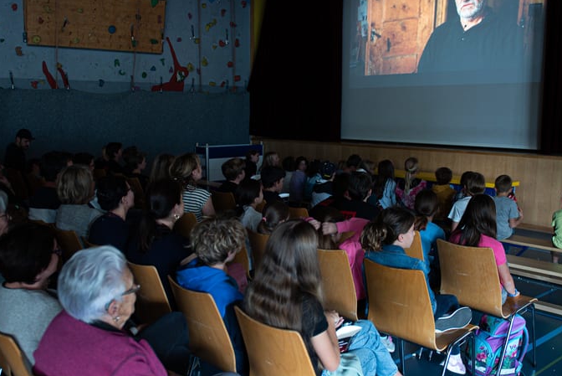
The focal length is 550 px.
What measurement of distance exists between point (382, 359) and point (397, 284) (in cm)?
45

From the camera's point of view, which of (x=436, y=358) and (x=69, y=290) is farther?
(x=436, y=358)

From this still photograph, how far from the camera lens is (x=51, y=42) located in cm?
859

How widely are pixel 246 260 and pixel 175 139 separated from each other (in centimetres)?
692

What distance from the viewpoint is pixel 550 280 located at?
16.2 ft

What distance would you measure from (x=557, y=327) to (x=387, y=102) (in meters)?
5.96

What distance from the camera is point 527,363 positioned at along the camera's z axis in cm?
350

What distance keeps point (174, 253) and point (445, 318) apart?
1509 millimetres

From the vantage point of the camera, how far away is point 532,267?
4.06 metres

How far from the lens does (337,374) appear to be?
2243mm

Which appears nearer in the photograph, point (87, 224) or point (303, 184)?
point (87, 224)

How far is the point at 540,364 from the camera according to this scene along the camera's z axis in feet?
11.4

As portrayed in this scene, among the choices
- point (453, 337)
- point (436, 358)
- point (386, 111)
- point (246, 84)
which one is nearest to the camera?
point (453, 337)

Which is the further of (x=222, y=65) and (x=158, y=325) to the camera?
(x=222, y=65)

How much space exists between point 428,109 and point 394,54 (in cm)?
117

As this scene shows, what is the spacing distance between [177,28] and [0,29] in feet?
9.75

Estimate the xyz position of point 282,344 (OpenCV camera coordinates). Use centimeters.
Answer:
(0, 58, 201)

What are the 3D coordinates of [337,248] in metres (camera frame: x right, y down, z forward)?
(0.36, 0.38, 3.45)

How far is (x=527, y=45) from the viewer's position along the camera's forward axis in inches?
295

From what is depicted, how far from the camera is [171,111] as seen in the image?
33.2 ft

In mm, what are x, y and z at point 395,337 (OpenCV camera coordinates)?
(628, 814, 2968)

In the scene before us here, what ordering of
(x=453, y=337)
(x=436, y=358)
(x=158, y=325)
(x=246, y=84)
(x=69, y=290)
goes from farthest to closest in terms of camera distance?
1. (x=246, y=84)
2. (x=436, y=358)
3. (x=453, y=337)
4. (x=158, y=325)
5. (x=69, y=290)

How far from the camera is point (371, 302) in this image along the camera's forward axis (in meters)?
3.09
